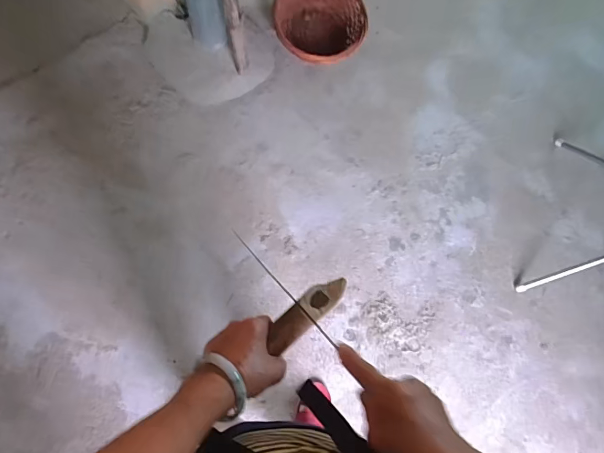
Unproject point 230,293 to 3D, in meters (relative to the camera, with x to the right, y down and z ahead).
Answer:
(-0.236, 0.226, 1.288)

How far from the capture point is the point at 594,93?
1.479 meters

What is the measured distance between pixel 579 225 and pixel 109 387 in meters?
1.701

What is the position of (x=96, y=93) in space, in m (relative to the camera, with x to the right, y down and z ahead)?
(-0.673, -0.430, 1.311)

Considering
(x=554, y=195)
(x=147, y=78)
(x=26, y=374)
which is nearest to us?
(x=26, y=374)

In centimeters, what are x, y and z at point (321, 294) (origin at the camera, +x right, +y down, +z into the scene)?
(2.3, 8.7, 49.1)

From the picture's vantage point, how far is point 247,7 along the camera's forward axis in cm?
139.8

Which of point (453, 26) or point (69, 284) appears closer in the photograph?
point (69, 284)

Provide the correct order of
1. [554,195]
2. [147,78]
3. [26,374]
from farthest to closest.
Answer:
[554,195]
[147,78]
[26,374]

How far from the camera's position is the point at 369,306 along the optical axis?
1.341 meters

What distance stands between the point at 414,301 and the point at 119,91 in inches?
47.84

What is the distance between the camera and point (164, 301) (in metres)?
1.263

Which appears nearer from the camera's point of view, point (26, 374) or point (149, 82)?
point (26, 374)

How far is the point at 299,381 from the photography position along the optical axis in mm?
1249

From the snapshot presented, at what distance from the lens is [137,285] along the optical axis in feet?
4.155

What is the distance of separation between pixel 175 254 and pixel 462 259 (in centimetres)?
97.7

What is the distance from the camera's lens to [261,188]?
1.376 metres

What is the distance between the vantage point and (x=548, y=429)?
132.1 cm

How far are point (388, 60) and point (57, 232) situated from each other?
1276mm

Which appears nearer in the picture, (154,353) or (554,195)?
(154,353)

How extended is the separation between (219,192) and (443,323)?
878mm

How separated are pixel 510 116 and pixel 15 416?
6.255 feet

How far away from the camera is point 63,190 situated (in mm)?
1272
